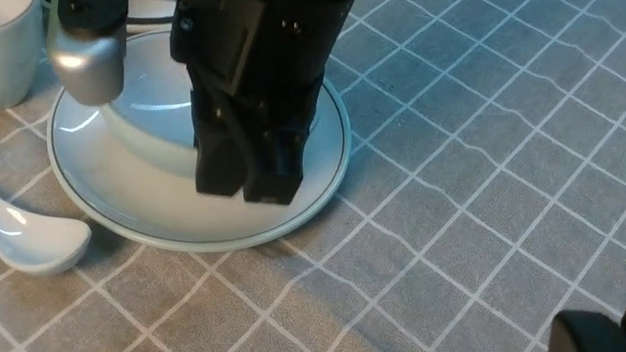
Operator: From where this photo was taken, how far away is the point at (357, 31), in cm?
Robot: 56.9 centimetres
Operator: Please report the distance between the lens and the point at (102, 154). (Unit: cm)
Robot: 45.3 centimetres
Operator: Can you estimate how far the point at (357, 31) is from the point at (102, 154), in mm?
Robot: 219 millimetres
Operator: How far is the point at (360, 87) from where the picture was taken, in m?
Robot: 0.530 metres
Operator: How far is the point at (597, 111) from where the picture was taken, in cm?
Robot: 54.4 centimetres
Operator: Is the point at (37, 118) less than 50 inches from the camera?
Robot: yes
